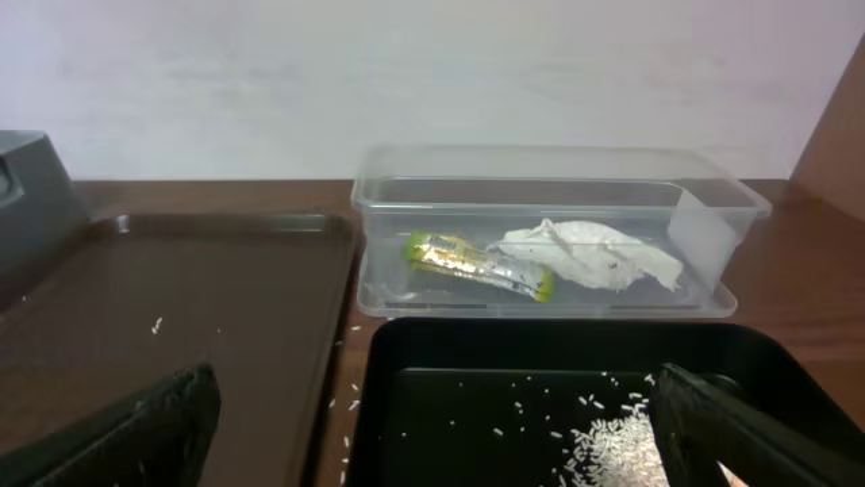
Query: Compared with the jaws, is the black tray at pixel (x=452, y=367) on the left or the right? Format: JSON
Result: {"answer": "right"}
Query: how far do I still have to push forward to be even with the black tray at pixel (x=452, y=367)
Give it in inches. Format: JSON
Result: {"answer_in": 7.0}
